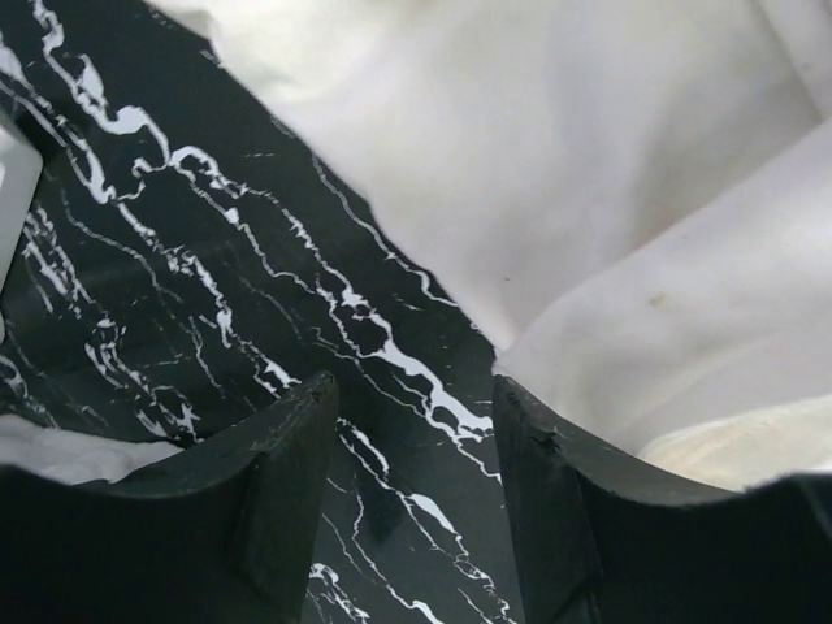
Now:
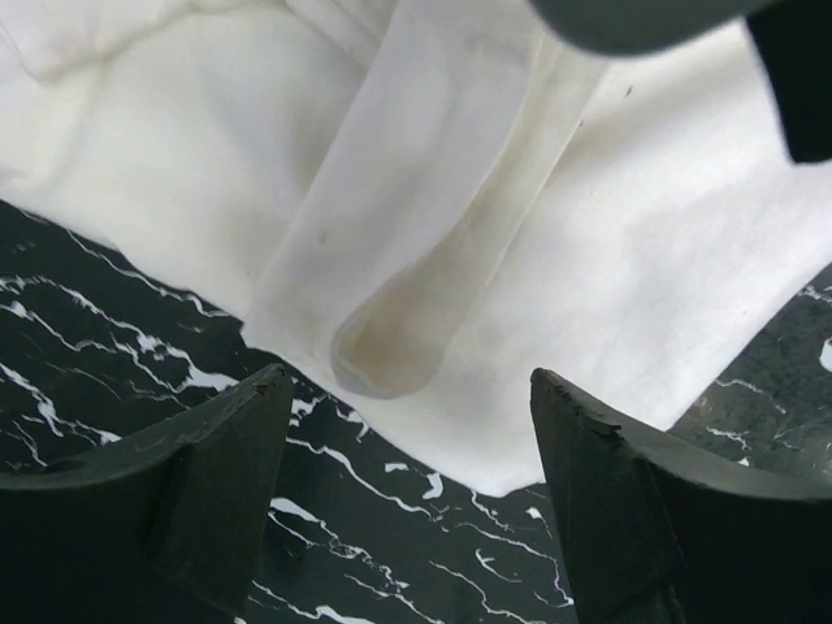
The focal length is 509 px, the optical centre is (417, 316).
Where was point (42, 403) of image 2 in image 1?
[221, 311]
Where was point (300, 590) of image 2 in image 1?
[408, 580]
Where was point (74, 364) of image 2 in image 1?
[266, 288]
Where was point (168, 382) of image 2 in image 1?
[356, 345]
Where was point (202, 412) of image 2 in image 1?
on the gripper
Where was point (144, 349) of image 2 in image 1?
[345, 303]
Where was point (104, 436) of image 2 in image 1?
[270, 365]
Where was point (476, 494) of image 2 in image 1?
hidden
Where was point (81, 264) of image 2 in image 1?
[312, 194]
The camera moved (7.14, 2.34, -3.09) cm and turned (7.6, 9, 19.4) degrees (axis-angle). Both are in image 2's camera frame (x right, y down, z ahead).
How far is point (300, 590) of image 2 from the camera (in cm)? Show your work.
In image 1: (408, 580)
Lens distortion: small
Without the rotation = (408, 580) rotated by (-7.6, -9, -19.4) degrees = (433, 672)
Disparity in x = 433 - 300 = 133 px
Pixels from centre = 433 - 417 = 16 px
Depth = (focal length · move right - pixels from centre · move ahead) / disparity = (509 · 7.14 - 16 · (-3.09)) / 133 = (3634.26 - (-49.44)) / 133 = 3683.7 / 133 = 27.7 cm
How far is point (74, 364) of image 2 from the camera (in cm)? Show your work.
In image 1: (266, 288)
Lens distortion: small
Without the rotation = (266, 288) rotated by (-7.6, -9, -19.4) degrees = (185, 424)
Disparity in x = 185 - 74 = 111 px
Pixels from centre = 185 - 417 = -232 px
Depth = (focal length · move right - pixels from centre · move ahead) / disparity = (509 · 7.14 - (-232) · (-3.09)) / 111 = (3634.26 - 716.88) / 111 = 2917.38 / 111 = 26.3 cm
